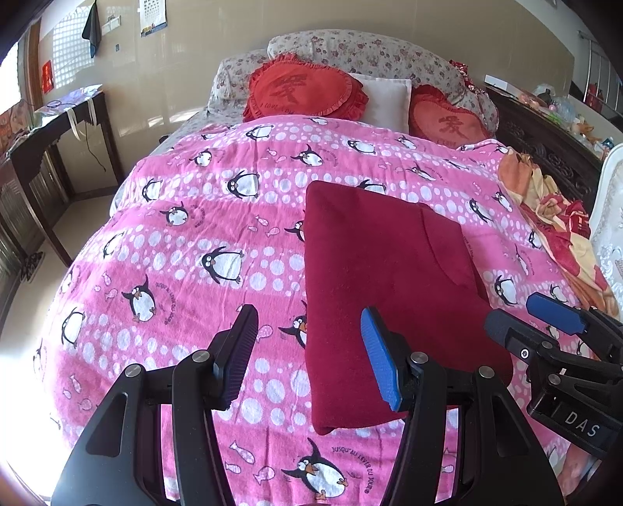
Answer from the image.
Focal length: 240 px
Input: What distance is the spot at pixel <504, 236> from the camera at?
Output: 0.313m.
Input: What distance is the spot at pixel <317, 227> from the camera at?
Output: 0.246m.
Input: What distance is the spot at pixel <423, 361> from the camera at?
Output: 0.073m.
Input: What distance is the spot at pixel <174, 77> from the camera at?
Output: 0.937m.
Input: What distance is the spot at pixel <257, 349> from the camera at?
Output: 0.215m.
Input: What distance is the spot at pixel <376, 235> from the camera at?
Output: 0.243m.
